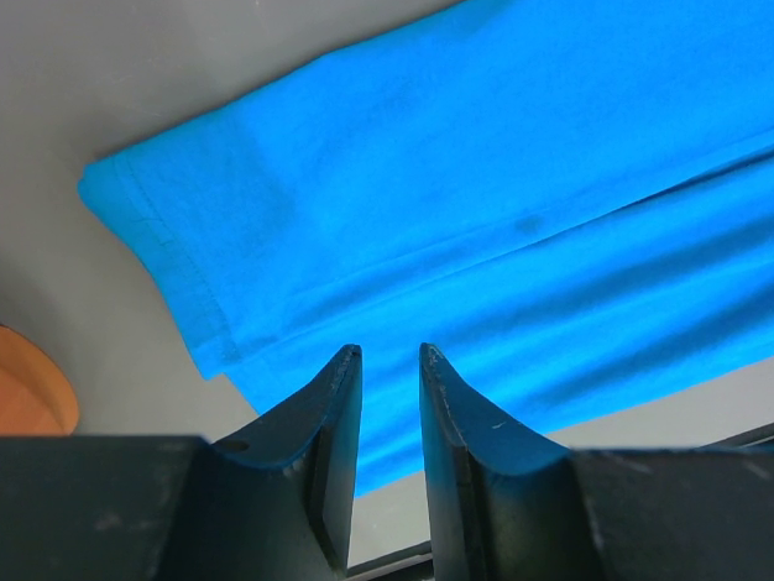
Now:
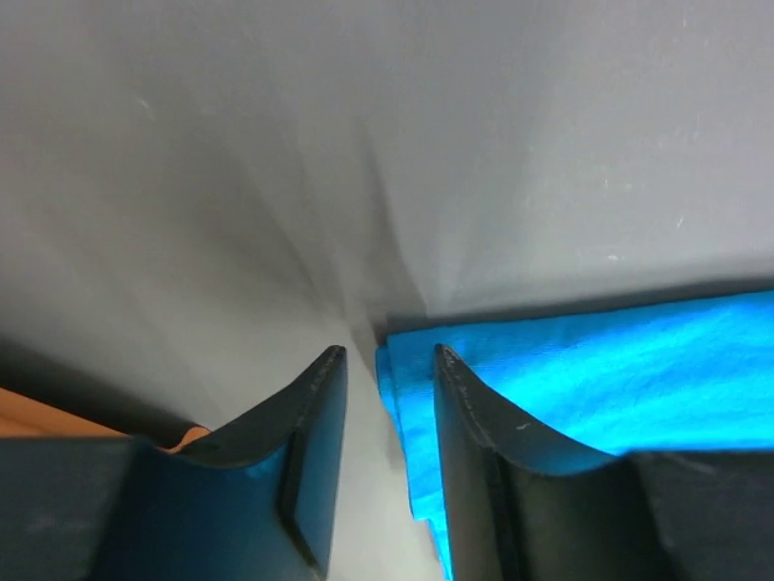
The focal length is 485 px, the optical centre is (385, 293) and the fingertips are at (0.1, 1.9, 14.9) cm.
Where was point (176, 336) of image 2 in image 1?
out of view
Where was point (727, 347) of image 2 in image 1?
[352, 101]
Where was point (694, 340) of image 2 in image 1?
[322, 102]
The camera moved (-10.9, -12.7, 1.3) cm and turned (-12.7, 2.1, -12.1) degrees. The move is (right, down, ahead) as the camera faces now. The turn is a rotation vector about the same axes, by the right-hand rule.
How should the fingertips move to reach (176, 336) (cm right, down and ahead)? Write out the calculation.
In image 1: out of view, so can't triangulate
Estimated depth ≈ 16.4 cm
Right of the camera = (x - centre x) · depth / focal length = (176 - 385) · 16.4 / 485 = -7.1 cm
Down from the camera = (y - centre y) · depth / focal length = (336 - 293) · 16.4 / 485 = 1.5 cm
Offset = (right, down, depth) - fingertips = (-7.1, 1.5, 16.4) - (0.1, 1.9, 14.9) = (-7.2, -0.4, 1.5) cm
Would closing now pinch that exact spot? no
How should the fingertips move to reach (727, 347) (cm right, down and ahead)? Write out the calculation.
In image 1: (352, 101)
Lens distortion: small
Corrected for the turn = (352, 101) rotated by (12.7, -2.1, 12.1) degrees = (387, -43)
Parallax in y = -43 - 347 = -390 px
Pixels from centre = -43 - 293 = -336 px
Depth = (focal length · move down - pixels from centre · move ahead) / parallax = (485 · (-12.7) - (-336) · 1.3) / (-390) = (-6159.5 - (-436.8)) / (-390) = -5722.7 / (-390) = 14.7 cm
Right of the camera = (x - centre x) · depth / focal length = (727 - 385) · 14.7 / 485 = 10.4 cm
Down from the camera = (y - centre y) · depth / focal length = (347 - 293) · 14.7 / 485 = 1.6 cm
Offset = (right, down, depth) - fingertips = (10.4, 1.6, 14.7) - (0.1, 1.9, 14.9) = (10.3, -0.3, -0.2) cm
Would closing now pinch that exact spot? no
